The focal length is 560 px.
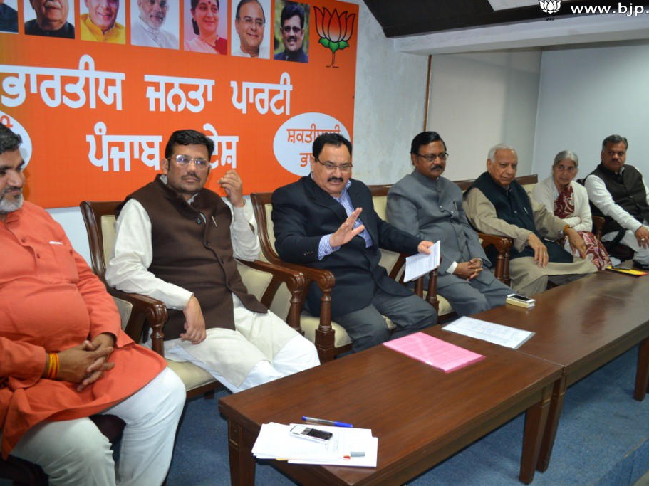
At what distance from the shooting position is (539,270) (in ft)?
11.1

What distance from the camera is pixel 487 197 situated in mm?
3543

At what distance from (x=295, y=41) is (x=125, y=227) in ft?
6.29

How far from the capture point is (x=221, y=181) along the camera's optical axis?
239cm

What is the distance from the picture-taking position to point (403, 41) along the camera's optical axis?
405cm

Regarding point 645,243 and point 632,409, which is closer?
point 632,409

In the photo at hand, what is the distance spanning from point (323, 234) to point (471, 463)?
3.95 feet

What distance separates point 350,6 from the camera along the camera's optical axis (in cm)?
373

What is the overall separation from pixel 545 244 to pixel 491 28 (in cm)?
144

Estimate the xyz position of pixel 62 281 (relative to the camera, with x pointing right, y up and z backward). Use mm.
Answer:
(-851, -125, -1792)

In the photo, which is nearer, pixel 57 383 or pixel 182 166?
pixel 57 383

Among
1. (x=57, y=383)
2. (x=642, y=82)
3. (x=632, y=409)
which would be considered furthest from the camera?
(x=642, y=82)

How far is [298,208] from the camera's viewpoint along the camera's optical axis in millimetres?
2699

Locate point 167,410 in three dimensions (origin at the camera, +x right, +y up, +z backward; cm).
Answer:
(-49, -53, -173)

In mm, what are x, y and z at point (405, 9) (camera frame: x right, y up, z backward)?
(545, 1583, -3782)

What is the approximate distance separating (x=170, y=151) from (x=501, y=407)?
1.56 m

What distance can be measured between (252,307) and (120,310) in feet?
1.73

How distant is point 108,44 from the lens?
2.71 metres

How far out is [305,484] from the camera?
1.41 metres

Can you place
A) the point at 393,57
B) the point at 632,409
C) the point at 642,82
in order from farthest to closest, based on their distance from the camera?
the point at 642,82
the point at 393,57
the point at 632,409

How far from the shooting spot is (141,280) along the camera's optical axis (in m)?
2.03

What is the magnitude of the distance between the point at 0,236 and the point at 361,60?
284cm

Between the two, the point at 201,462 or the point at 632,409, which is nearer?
the point at 201,462
